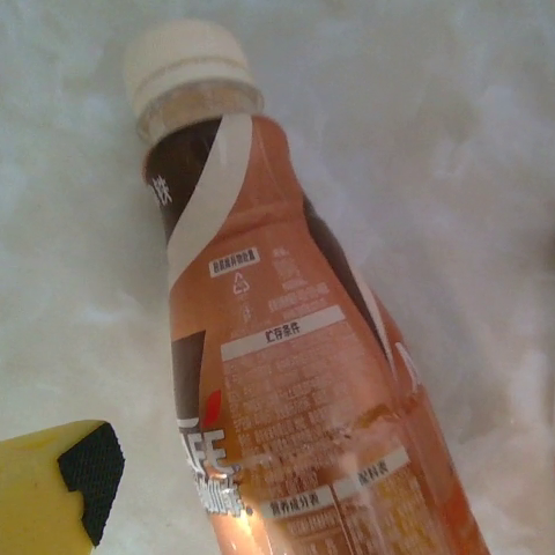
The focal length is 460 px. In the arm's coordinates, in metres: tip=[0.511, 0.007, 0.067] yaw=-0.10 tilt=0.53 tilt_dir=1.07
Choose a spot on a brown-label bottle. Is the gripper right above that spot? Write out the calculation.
Brown-label bottle: pixel (301, 382)
Where the gripper would land: (343, 447)
Gap right in the image ≈ -0.010 m
Gap up in the image ≈ 0.015 m
Image right, in the arm's axes = (cos(yaw), sin(yaw)) = (cos(-0.10), sin(-0.10)) = (0.995, -0.100)
Image up, in the arm's axes = (-sin(yaw), cos(yaw)) = (0.100, 0.995)
Move = gap right · image right + gap up · image up = -0.010 · (0.995, -0.100) + 0.015 · (0.100, 0.995) = (-0.008, 0.016) m
Target = tip + move = (0.511, 0.007) + (-0.008, 0.016) = (0.503, 0.023) m
Distance to move = √((-0.008)² + 0.016²) = 0.018 m
Lined up (within 0.02 m)? 0.018 < 0.02, so yes
